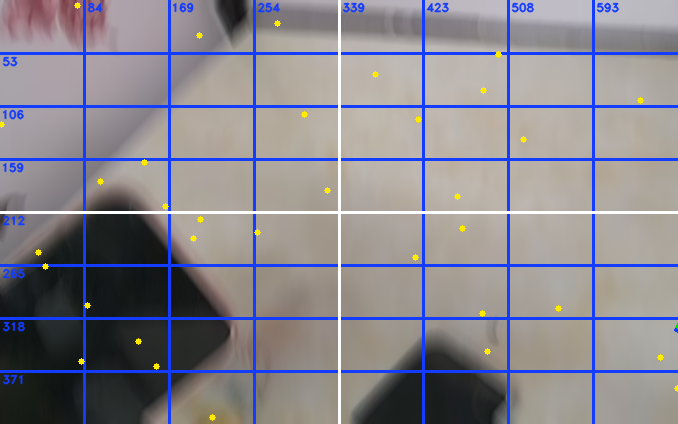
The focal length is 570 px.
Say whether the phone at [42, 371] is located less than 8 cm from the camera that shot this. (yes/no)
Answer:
no
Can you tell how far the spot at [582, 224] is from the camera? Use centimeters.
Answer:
42.0 cm
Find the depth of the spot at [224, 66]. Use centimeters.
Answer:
78.2 cm
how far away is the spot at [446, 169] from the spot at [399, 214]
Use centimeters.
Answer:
5.7 cm
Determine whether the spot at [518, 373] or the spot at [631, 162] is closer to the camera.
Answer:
the spot at [518, 373]
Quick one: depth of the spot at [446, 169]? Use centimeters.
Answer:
50.4 cm
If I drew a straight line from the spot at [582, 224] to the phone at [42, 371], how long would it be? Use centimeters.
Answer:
36.3 cm
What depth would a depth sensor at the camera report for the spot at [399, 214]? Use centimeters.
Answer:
48.9 cm
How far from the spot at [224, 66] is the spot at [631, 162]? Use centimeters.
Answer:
52.6 cm
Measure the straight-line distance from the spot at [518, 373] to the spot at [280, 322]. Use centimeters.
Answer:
18.8 cm
